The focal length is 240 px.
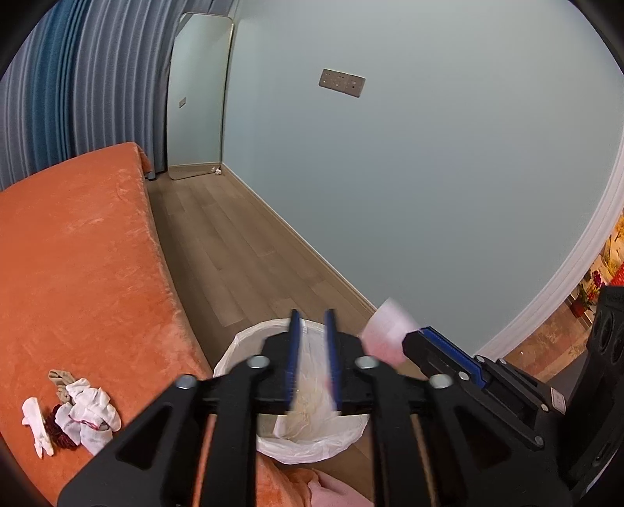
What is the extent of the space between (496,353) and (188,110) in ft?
8.006

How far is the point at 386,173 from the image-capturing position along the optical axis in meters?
0.864

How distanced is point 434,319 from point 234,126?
1.846 metres

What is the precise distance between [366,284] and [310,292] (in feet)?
0.907

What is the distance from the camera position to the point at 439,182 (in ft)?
2.358

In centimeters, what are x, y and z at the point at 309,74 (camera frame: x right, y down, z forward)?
(-1.7, -89.0, 95.4)

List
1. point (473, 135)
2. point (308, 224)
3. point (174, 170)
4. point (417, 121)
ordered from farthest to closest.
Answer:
1. point (174, 170)
2. point (308, 224)
3. point (417, 121)
4. point (473, 135)

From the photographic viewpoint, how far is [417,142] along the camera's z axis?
0.726m

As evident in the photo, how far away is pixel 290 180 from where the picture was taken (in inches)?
51.28

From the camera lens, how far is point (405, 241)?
2.936ft

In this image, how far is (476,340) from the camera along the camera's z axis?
746 mm

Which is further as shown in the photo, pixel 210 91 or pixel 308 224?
pixel 210 91

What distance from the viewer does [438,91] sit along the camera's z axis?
59.0cm

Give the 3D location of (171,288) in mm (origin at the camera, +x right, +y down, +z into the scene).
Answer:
(-323, 79, 478)

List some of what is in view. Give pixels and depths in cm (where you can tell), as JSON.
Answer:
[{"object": "tall mirror", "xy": [199, 97]}, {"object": "orange bed", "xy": [78, 253]}, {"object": "white liner", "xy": [238, 351], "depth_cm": 36.1}, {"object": "bag", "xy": [386, 331], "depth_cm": 15.1}]

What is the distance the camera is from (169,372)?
0.310 metres

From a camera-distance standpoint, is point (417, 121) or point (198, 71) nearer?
point (417, 121)

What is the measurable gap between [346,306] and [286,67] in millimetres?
1344
